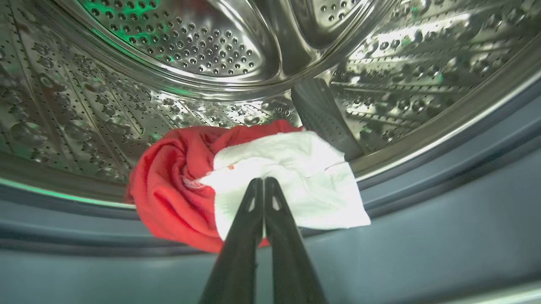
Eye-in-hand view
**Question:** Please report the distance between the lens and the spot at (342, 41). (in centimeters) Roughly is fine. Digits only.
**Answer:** 29

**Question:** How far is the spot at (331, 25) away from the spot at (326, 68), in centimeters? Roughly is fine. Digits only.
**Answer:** 6

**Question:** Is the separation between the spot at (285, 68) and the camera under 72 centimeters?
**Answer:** Yes

